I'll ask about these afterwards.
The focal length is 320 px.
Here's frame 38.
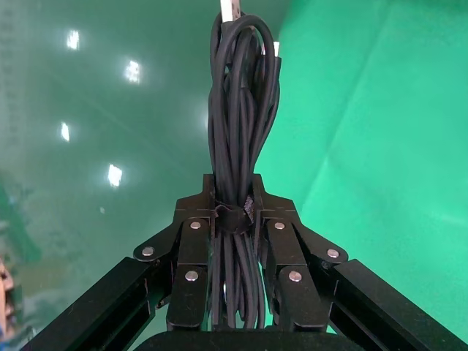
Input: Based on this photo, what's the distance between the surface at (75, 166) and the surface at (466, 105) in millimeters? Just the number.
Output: 730
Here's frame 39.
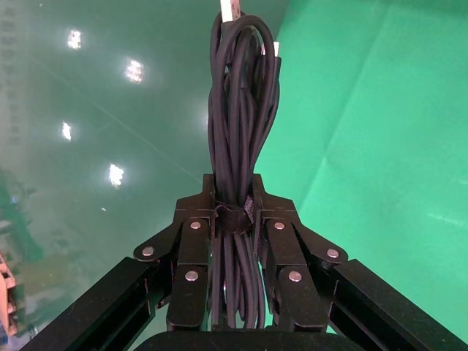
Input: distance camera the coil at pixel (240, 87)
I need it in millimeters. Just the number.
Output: 139
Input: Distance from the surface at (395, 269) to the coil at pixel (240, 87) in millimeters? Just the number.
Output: 321
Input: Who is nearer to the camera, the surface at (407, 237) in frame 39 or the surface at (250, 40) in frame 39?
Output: surface at (250, 40) in frame 39
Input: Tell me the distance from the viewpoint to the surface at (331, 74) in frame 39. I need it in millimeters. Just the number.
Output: 363
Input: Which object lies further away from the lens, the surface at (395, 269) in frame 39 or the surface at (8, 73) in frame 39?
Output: surface at (8, 73) in frame 39
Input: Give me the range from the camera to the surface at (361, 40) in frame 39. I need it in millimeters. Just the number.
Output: 339
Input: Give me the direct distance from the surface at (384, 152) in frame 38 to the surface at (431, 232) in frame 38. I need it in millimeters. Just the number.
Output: 94
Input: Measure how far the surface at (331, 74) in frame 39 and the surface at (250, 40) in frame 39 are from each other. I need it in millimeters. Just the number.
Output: 253
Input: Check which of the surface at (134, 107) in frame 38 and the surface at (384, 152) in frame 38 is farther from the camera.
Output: surface at (134, 107) in frame 38
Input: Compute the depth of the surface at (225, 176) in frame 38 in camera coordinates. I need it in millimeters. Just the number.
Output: 149
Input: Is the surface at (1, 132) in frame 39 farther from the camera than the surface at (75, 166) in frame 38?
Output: yes
